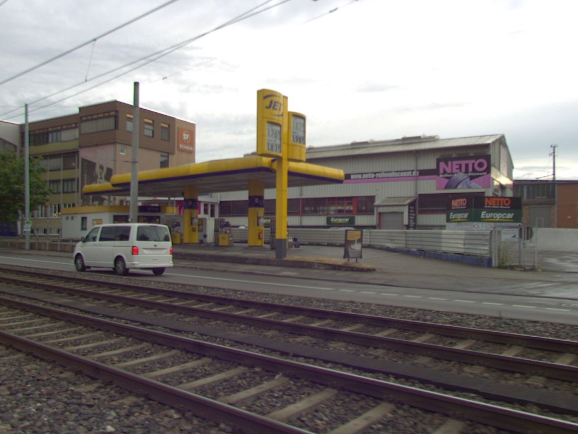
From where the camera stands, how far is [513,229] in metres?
21.4

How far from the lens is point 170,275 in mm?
18668

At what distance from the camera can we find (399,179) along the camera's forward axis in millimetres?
50682

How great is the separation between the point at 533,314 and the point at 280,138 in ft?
52.8

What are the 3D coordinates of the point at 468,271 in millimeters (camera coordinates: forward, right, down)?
(20946, 7542, 2229)

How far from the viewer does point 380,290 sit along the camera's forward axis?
15929 millimetres

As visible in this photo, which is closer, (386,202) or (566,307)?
(566,307)

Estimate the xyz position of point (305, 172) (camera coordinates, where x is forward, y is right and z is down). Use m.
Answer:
(30.78, 1.05, -2.71)

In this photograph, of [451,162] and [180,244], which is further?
[451,162]

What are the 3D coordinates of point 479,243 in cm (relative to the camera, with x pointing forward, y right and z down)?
(2263, 863, 115)

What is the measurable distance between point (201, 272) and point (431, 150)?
31.9 meters

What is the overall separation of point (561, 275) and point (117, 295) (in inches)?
648

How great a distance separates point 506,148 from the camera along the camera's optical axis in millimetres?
55478

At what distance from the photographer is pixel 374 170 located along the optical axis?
2050 inches

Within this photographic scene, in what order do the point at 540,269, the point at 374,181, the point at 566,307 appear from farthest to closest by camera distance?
1. the point at 374,181
2. the point at 540,269
3. the point at 566,307

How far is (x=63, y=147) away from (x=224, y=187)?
39.8 meters

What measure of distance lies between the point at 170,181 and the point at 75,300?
72.6 ft

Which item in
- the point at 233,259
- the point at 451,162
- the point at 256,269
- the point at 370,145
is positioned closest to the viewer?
the point at 256,269

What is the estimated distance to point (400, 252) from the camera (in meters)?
30.1

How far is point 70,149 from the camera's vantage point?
6605cm

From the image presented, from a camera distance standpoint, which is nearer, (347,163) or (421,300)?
(421,300)

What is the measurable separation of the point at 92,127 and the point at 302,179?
4016 cm

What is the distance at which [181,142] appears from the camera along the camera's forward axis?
224 ft
